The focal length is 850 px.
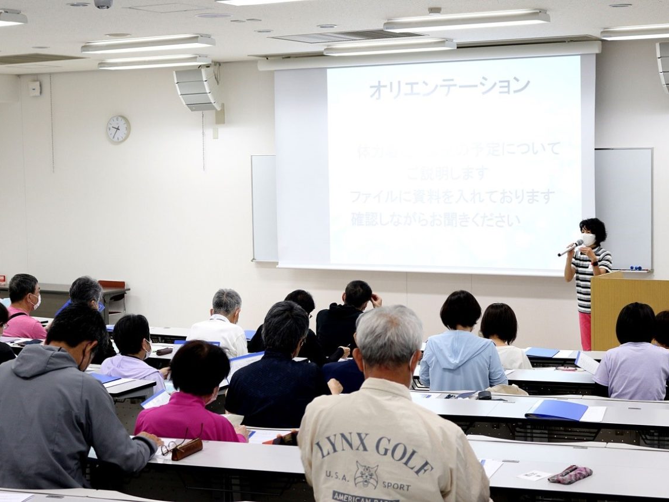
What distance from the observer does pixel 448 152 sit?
827 cm

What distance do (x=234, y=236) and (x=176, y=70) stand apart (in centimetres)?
191

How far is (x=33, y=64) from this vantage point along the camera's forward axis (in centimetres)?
926

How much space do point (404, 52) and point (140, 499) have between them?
20.3 feet

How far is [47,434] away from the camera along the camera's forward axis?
2819 mm

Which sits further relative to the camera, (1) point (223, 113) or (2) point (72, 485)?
(1) point (223, 113)

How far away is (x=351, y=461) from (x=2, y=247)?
9.83 meters

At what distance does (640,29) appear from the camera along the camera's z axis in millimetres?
6762

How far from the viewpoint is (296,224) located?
355 inches

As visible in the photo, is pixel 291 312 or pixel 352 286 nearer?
pixel 291 312

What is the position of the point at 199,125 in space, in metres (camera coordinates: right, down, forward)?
(-1.53, -1.42, 9.55)

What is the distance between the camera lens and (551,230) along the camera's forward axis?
793 cm

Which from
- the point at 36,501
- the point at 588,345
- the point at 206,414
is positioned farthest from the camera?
the point at 588,345

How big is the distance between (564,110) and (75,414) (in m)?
6.04

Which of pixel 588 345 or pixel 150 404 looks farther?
pixel 588 345

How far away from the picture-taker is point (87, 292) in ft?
19.4

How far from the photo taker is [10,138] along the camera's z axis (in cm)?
1070

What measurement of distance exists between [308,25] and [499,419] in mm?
4054

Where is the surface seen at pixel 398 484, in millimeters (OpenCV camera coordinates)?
(155, 564, 2046)

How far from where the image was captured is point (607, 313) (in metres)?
6.58

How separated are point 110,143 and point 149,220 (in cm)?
105

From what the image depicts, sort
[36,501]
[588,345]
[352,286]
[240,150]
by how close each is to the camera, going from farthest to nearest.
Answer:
1. [240,150]
2. [588,345]
3. [352,286]
4. [36,501]

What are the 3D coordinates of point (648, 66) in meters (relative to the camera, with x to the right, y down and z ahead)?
(2.80, -1.64, 7.57)
